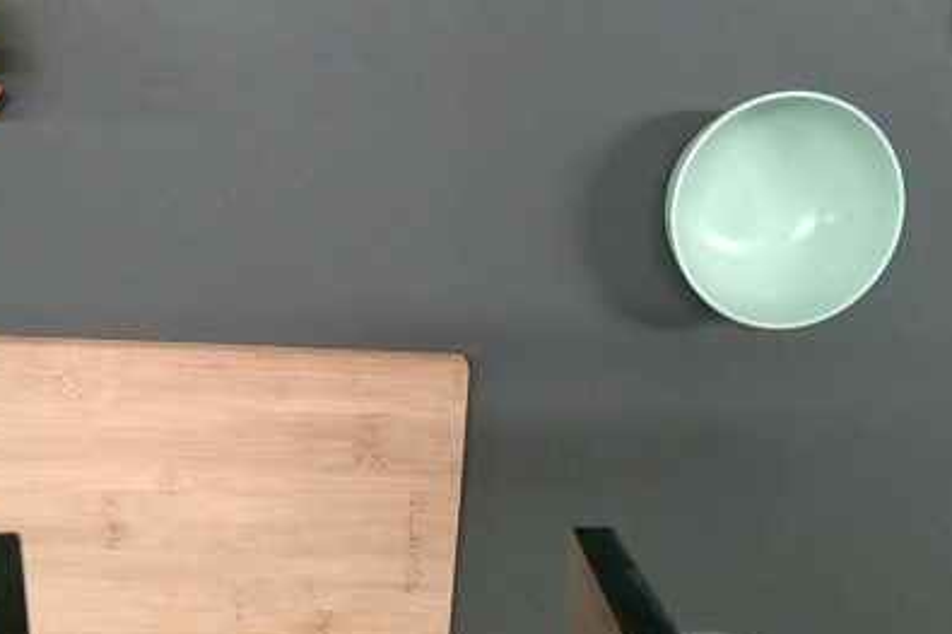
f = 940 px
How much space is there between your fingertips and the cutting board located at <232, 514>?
My estimate: 43.3 cm.
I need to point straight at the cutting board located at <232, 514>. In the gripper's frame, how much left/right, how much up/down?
Move 6.9 cm left and 14.6 cm down.
